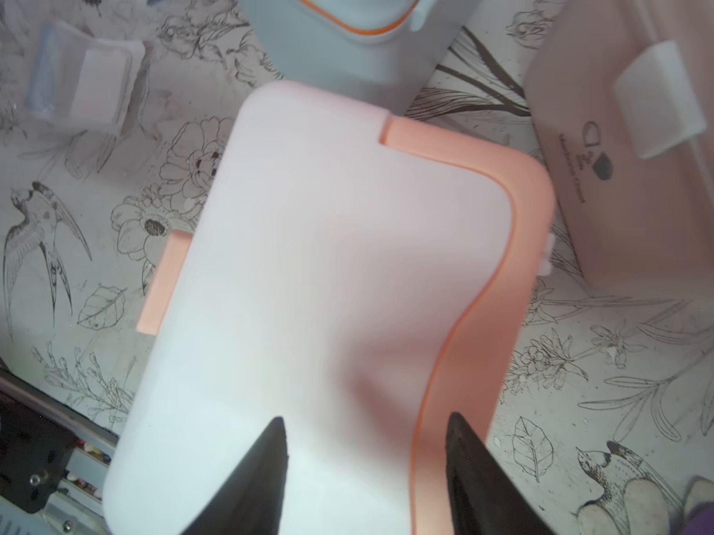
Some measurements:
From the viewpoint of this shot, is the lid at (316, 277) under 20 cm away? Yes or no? yes
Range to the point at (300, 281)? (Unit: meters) 0.134 m
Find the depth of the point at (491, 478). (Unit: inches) 2.7 in
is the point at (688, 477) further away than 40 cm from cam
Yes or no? no
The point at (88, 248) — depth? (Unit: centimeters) 32.0 cm
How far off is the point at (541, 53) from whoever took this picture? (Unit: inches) 9.4 in
